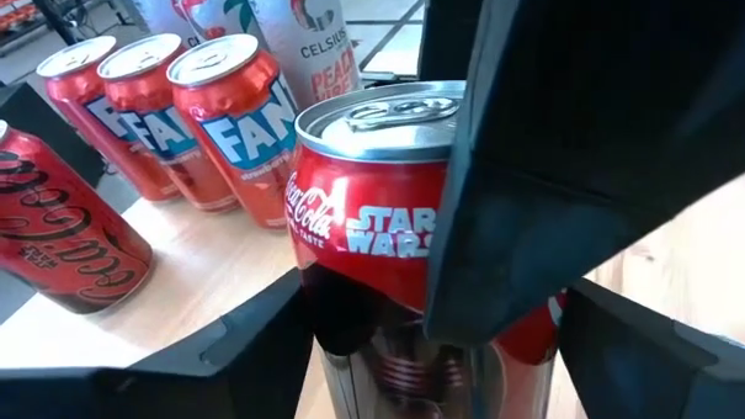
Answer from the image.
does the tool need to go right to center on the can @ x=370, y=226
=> no
